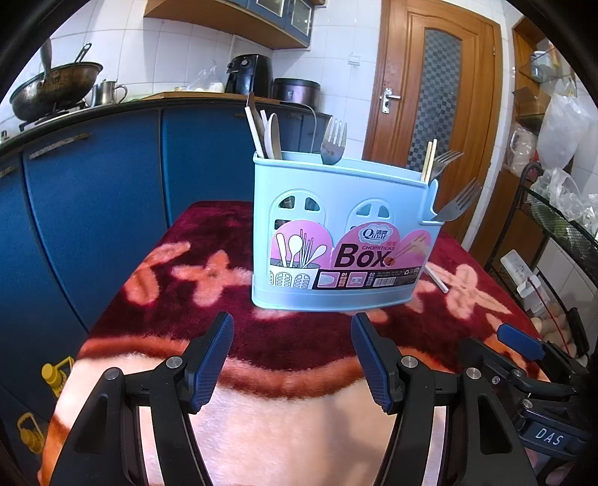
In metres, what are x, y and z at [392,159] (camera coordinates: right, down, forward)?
(0.637, -0.622, 1.311)

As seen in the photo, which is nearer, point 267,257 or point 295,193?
point 295,193

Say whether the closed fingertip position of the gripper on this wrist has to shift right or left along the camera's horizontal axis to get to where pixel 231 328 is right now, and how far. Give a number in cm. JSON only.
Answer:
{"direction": "left", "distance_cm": 3.2}

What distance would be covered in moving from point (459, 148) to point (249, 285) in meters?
1.541

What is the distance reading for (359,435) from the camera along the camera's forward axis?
11.5 cm

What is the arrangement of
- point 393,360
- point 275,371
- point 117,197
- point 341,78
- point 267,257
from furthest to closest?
point 341,78, point 117,197, point 267,257, point 275,371, point 393,360

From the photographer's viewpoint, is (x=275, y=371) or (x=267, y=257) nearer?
(x=275, y=371)

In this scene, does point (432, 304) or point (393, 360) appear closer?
point (393, 360)

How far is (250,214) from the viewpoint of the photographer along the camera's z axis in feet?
1.326

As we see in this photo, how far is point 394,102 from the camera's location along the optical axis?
111.3 cm

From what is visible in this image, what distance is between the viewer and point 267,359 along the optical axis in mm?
166

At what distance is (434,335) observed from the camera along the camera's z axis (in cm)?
19.7

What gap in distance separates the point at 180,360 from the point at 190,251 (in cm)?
24.2

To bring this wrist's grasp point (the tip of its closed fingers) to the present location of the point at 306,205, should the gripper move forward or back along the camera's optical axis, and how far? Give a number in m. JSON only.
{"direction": "forward", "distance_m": 0.040}

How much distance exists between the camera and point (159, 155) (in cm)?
50.8

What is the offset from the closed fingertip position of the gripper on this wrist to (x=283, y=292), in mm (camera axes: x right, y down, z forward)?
(-10, 1, 85)

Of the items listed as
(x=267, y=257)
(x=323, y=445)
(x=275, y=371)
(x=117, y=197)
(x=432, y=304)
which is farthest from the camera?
(x=117, y=197)

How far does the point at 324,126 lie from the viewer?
4.617 ft

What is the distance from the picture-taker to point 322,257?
19.4cm

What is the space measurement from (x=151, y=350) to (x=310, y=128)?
1.376 metres

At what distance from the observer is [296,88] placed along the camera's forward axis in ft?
3.733

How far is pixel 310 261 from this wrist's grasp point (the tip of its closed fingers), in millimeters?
73

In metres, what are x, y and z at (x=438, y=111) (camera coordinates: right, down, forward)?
(0.898, -0.893, 1.020)

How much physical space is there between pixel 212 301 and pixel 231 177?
708 mm

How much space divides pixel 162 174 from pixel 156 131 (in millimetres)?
130

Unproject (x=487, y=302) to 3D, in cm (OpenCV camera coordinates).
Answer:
(28.9, 7.1, 24.7)

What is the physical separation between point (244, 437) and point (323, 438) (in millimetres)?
51
